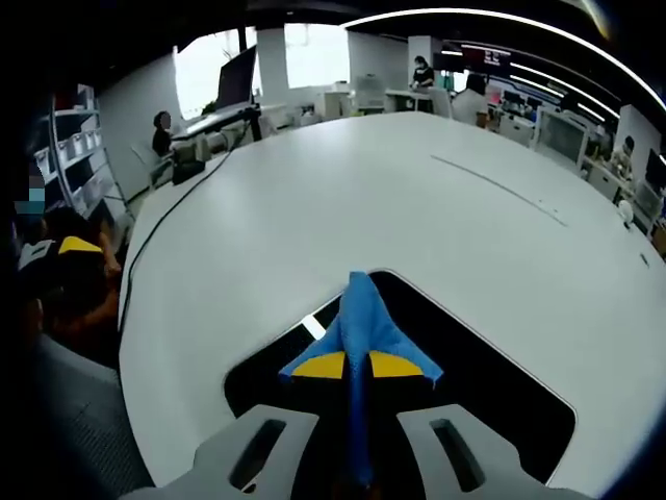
> camera to the point seen at 361,318 longer than camera to the point at 257,78?
no
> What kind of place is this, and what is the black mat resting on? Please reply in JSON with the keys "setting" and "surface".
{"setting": "office", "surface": "white table"}
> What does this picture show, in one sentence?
A wide-angle view from a gripper shows a blue and yellow item on a black mat on a white table, with people in an office in the background.
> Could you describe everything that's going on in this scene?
A gripper with two pale jaws reaches over a big white table, where a blue item with yellow patches lies on a black mat. A dark cable runs along the left part of the table towards a monitor at the far side. Beyond it is an office with bright windows, shelves, desks and several people.
> I want to know how far the point at 392,69 is from the camera. Report lengths in m.
around 4.302 m
